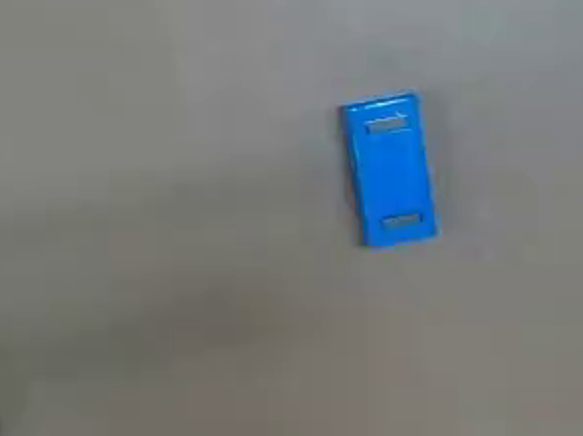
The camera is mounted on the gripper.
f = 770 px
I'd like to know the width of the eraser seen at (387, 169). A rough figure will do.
6cm

